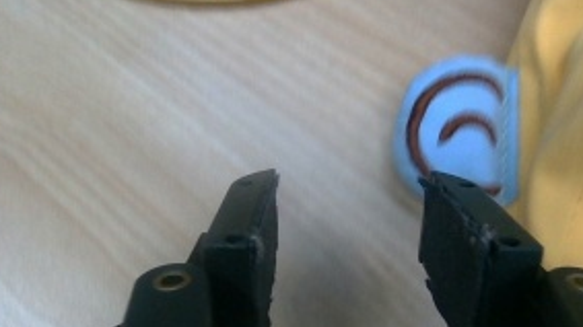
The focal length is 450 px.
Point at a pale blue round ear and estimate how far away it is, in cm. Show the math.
Position in the image: (456, 124)
Edge pixels: (394, 130), (518, 130)
Size in pixels = 518 - 394 = 124 px
Physical size ≈ 3.4 cm
Distance = focal length × physical size / size in pixels = 450 × 3.4 / 124 = 12.3 cm
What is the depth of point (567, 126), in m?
0.10
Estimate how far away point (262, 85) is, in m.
0.15
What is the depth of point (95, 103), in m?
0.14
